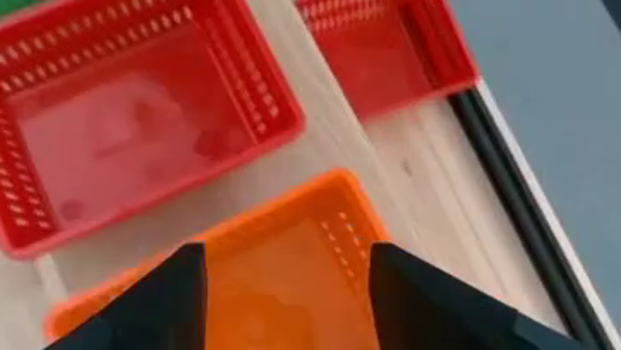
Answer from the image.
pixel (590, 215) distance from lens = 57.7 inches
depth at pixel (52, 220) = 11.2 inches
pixel (11, 253)/pixel (160, 35) farther from lens = pixel (160, 35)
nearest to cam (pixel (355, 237)|pixel (553, 110)) = pixel (355, 237)
direct distance pixel (160, 35)–pixel (590, 215) = 54.8 inches
